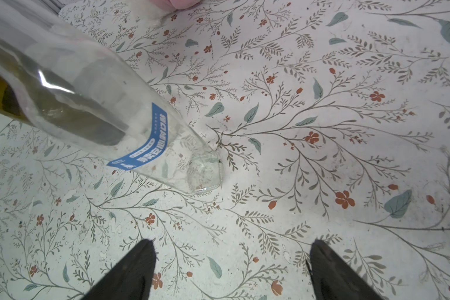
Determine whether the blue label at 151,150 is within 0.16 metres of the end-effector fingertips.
Yes.
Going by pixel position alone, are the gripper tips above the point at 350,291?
Yes.
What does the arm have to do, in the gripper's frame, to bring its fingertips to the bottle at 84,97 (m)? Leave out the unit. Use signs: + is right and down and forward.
[-0.090, -0.056, 0.054]
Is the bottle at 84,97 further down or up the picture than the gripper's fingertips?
Up.
